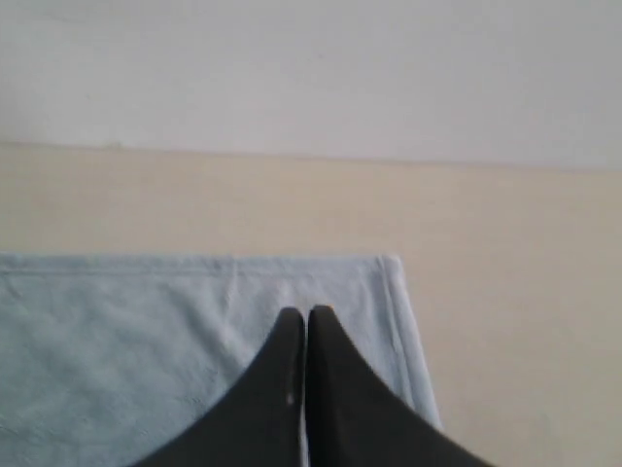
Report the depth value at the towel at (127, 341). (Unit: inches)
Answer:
15.1
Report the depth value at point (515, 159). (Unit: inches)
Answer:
21.9
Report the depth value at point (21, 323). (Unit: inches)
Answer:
15.4
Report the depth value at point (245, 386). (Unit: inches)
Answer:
3.2
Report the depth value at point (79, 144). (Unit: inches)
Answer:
22.0
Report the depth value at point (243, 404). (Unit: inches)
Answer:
2.9
